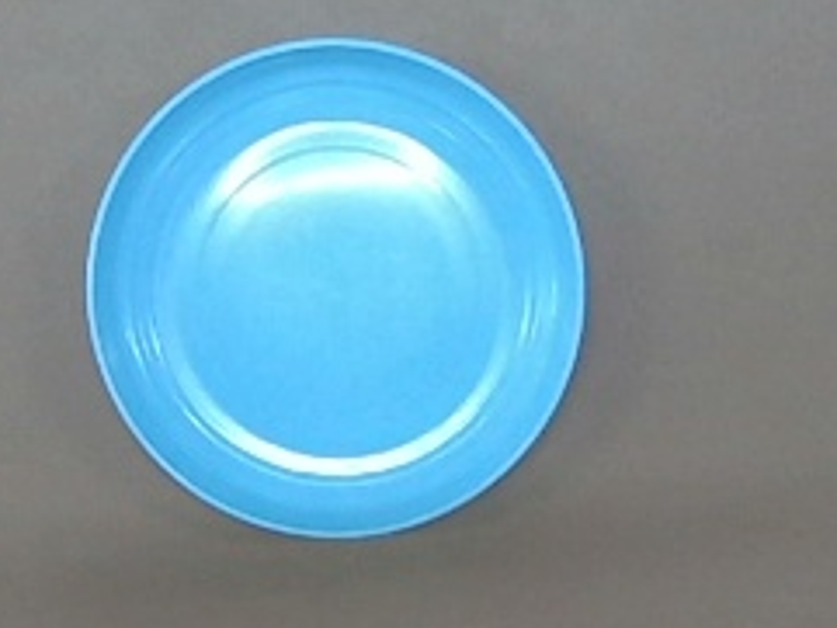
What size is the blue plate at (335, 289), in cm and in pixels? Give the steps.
Real span ≈ 20.0 cm
Edge pixels: (158, 111), (514, 467)
Span in the image = √((514 − 158)² + (467 − 111)²) = 503 px
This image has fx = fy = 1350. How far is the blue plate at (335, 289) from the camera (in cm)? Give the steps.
Distance from the camera = focal length × real span ÷ span in the image = 1350 × 20.0 ÷ 503 = 53.7 cm
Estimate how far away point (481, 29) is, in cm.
54.3
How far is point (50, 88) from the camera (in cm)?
54.7
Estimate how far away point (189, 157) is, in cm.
53.9
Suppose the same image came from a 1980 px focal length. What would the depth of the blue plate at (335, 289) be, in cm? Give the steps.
Distance from the camera = focal length × real span ÷ span in the image = 1980 × 20.0 ÷ 503 = 78.7 cm
